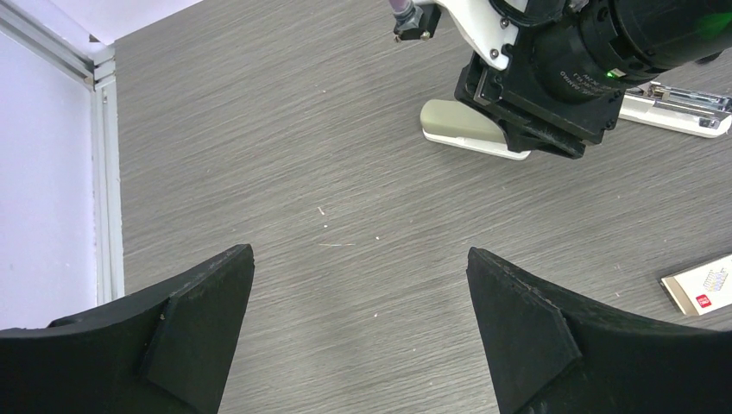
Question: does pixel 311,343 sit closer to the lens than pixel 497,93 does
(yes/no)
Answer: No

Question: How far away does pixel 300,278 sit from the point where this was shot, in cm? Answer in a sentence.
Answer: Measured from the camera, pixel 300,278 is 37.1 cm away.

Question: Answer this for the image: pixel 419,225 closer to the camera than pixel 106,34? (yes/no)
Answer: Yes

Question: In this picture, how far from the camera is pixel 392,354, in cm? Answer in a sentence.
Answer: Pixel 392,354 is at a depth of 33.0 cm.

Question: Does pixel 127,342 lie beyond 10 cm of the camera? (yes/no)
Answer: No

Question: how far between pixel 311,343 and pixel 419,225
Give it in cm. Answer in a sentence.
Answer: distance from pixel 311,343 to pixel 419,225 is roughly 15.2 cm

